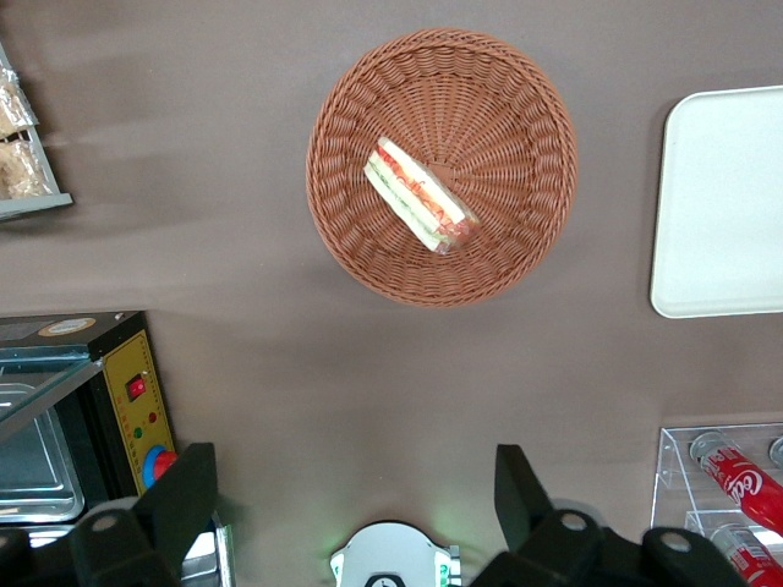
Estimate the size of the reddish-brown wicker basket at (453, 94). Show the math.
True size ≈ 29.1 cm
Opposite edges: (441, 28), (441, 306)
Size in the image = 306 − 28 = 278 px
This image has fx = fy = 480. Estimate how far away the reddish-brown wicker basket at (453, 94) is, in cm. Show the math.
Depth = focal length × true size ÷ size in the image = 480 × 29.1 ÷ 278 = 50.2 cm
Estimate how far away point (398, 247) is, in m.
0.583
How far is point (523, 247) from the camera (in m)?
0.551
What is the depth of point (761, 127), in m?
0.533
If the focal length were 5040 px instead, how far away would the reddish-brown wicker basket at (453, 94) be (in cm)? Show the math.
Depth = focal length × true size ÷ size in the image = 5040 × 29.1 ÷ 278 = 527.6 cm
